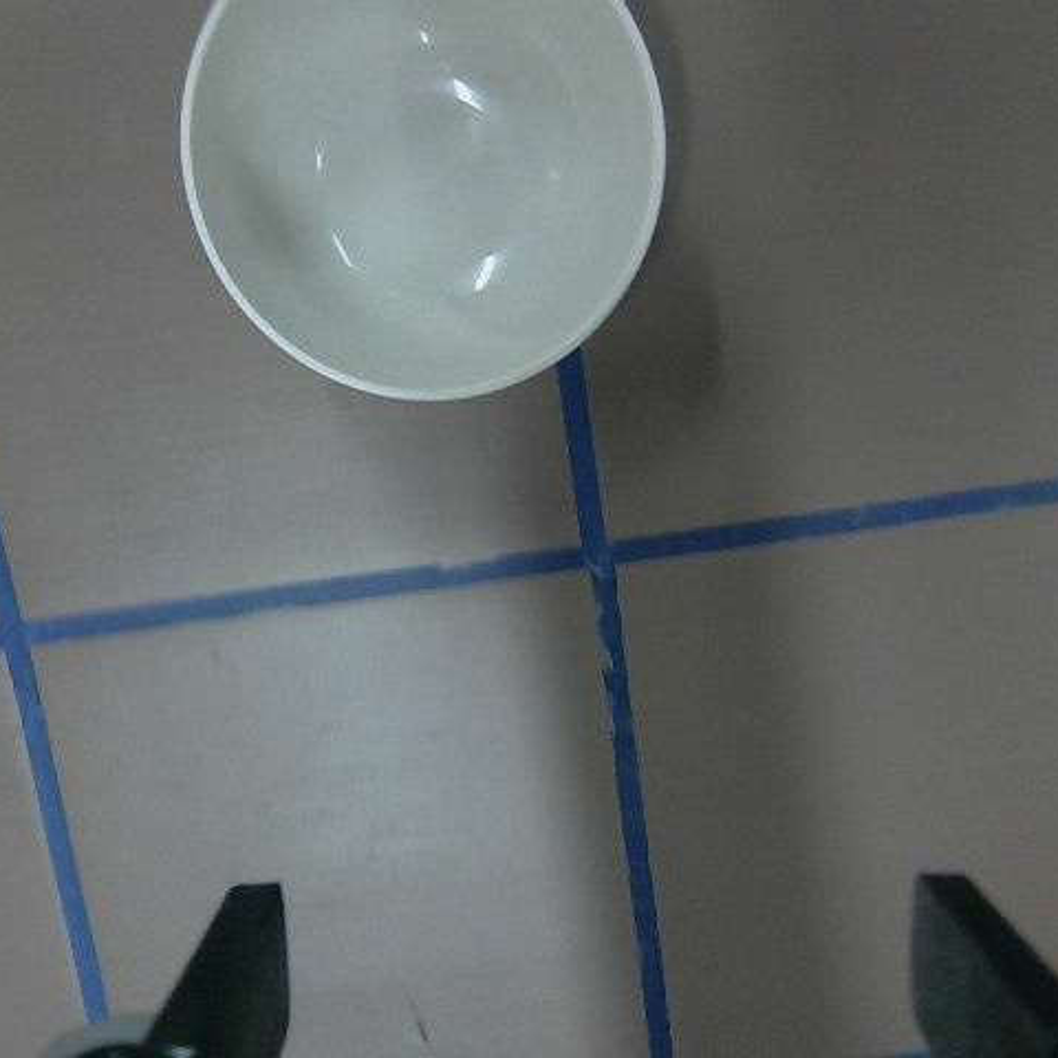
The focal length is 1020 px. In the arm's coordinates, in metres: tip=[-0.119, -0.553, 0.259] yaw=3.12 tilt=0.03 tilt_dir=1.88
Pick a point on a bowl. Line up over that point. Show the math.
Bowl: pixel (426, 177)
Spot straight below the gripper: (542, 587)
Error right in the image ≈ -0.040 m
Error up in the image ≈ 0.159 m
Image right, in the arm's axes = (cos(yaw), sin(yaw)) = (cos(3.12), sin(3.12)) = (-1.000, 0.022)
Image up, in the arm's axes = (-sin(yaw), cos(yaw)) = (-0.022, -1.000)
Move = error right × image right + error up × image up = -0.040 × (-1.000, 0.022) + 0.159 × (-0.022, -1.000) = (0.037, -0.160) m
Target = tip + move = (-0.119, -0.553) + (0.037, -0.160) = (-0.082, -0.713) m
Distance to move = √(0.037² + (-0.160)²) = 0.164 m
Already lined up (within 0.02 m)? 0.164 ≥ 0.02, so no
